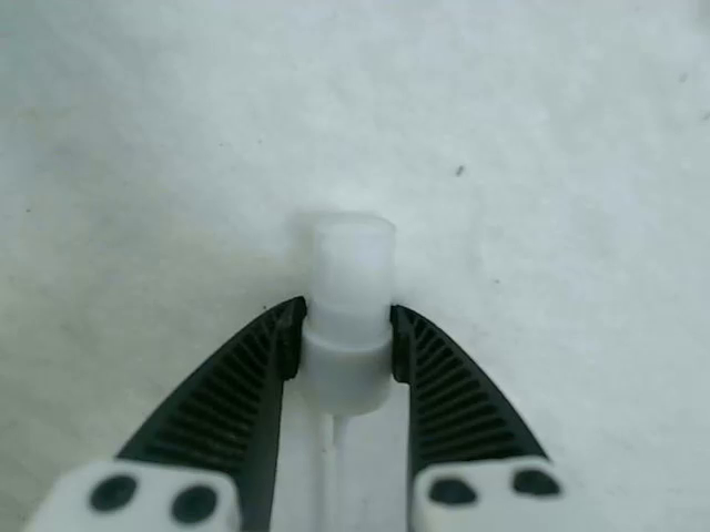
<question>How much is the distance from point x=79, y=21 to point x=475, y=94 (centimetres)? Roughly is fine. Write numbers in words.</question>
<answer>ten centimetres</answer>
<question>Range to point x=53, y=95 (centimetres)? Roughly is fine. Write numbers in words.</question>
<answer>thirteen centimetres</answer>
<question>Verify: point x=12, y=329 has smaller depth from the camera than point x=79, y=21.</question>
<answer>nope</answer>
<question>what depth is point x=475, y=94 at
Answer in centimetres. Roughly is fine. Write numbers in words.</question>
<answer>thirteen centimetres</answer>
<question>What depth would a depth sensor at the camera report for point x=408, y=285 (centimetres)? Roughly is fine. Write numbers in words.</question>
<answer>fifteen centimetres</answer>
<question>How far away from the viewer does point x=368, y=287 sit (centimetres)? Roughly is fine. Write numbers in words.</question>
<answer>thirteen centimetres</answer>
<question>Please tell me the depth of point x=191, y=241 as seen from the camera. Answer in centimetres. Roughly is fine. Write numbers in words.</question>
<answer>fourteen centimetres</answer>
